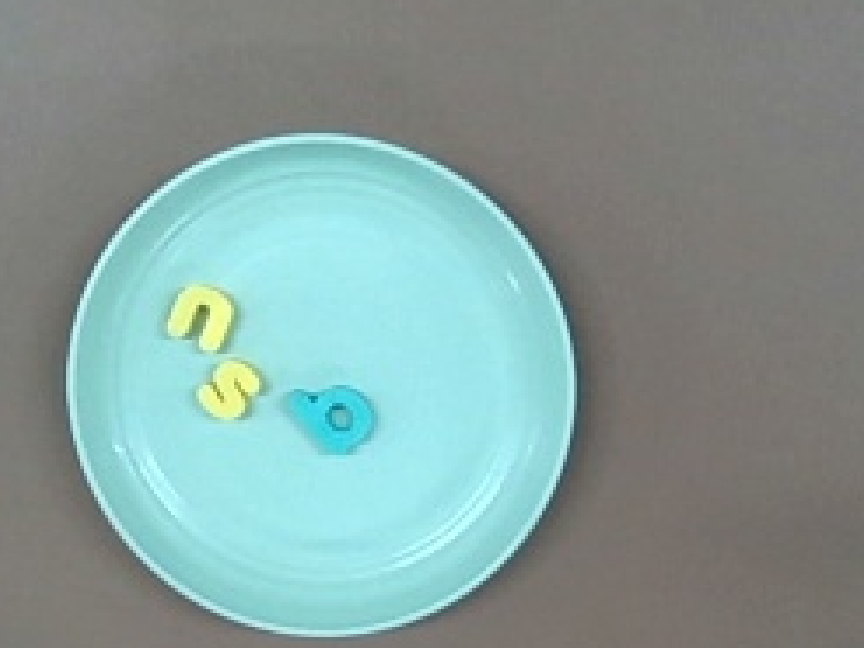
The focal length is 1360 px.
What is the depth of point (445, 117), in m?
0.532
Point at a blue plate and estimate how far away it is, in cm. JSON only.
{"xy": [376, 278], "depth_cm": 53.7}
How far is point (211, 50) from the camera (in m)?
0.528
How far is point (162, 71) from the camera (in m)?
0.530
